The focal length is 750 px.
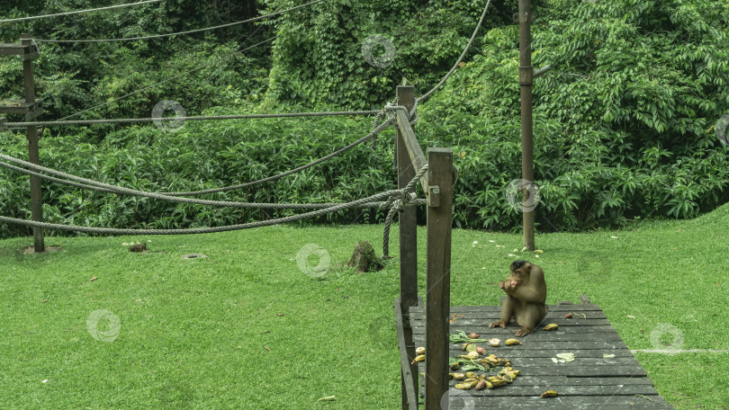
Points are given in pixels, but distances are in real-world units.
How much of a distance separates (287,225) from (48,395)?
419 cm

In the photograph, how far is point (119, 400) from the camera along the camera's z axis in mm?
4957

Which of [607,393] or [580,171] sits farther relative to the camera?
[580,171]

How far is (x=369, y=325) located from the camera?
19.9ft

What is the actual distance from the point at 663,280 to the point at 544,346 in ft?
11.0

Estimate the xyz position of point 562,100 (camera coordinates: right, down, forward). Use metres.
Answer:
(2.54, -1.34, 9.63)

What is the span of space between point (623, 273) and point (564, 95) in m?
3.29

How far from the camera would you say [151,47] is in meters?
17.5

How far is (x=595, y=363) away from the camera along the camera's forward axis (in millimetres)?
3682

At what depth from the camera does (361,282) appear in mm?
6844

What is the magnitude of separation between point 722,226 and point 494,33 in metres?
4.82

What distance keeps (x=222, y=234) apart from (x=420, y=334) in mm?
4927

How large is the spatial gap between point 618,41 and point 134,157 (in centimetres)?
621

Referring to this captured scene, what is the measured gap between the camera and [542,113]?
947 cm

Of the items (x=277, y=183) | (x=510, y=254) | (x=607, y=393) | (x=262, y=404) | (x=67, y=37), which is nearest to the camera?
(x=607, y=393)

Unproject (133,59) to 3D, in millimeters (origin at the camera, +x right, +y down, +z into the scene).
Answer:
(-5001, -3149, 16281)

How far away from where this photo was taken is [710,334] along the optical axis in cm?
570

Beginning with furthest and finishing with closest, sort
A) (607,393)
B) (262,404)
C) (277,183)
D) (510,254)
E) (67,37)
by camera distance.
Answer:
(67,37) > (277,183) > (510,254) > (262,404) > (607,393)

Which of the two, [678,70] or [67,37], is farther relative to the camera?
[67,37]

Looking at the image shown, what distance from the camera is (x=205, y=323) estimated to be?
6129 mm

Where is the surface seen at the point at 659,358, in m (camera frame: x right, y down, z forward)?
(2.12, 1.10, 5.41)

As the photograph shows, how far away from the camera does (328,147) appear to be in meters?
9.37

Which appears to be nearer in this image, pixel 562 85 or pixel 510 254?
pixel 510 254
